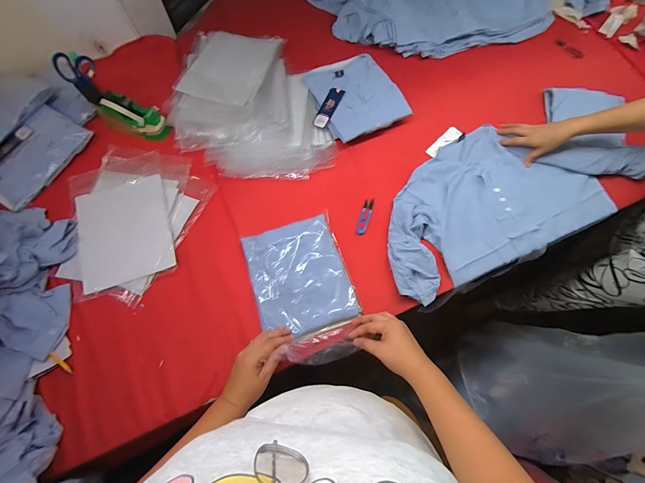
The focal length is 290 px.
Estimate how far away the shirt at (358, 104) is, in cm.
80.0
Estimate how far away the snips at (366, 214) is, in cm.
72.0
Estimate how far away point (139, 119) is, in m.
0.72
